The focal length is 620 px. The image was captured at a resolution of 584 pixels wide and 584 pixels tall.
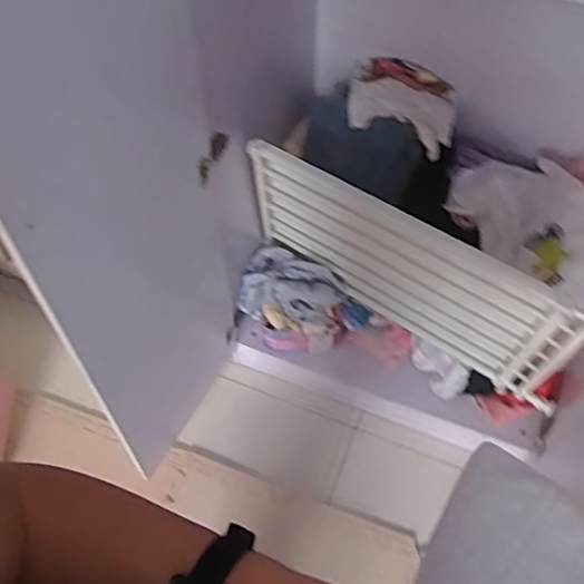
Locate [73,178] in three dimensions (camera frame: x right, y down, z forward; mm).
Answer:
(-316, -163, 893)

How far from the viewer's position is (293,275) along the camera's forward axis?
1.463m

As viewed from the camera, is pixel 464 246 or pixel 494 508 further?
pixel 464 246

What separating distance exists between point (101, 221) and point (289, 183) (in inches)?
18.96

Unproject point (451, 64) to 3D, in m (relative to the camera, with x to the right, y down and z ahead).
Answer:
(0.383, -0.546, 1.483)

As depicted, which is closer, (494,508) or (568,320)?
(494,508)

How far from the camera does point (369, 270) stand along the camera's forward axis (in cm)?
145.9

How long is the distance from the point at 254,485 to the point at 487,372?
61.0 cm

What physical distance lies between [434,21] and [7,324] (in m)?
1.499

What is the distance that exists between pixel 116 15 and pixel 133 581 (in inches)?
26.75

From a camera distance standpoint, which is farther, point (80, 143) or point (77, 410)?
point (77, 410)

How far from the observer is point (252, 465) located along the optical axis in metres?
1.637

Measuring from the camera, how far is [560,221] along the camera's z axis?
4.216 feet

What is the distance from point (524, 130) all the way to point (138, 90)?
1008mm

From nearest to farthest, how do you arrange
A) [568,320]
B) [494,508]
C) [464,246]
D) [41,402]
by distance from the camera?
[494,508]
[568,320]
[464,246]
[41,402]

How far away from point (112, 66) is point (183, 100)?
0.144 metres

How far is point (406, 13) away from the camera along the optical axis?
140.5 cm

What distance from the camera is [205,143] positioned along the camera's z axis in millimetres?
1051

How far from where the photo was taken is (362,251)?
1.430m

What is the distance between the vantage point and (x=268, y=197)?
140.3 cm

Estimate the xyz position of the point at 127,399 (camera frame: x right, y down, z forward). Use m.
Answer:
(-0.338, 0.221, 1.271)

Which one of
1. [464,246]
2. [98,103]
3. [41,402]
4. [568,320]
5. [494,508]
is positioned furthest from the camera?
[41,402]

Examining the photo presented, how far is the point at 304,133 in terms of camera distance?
55.65 inches
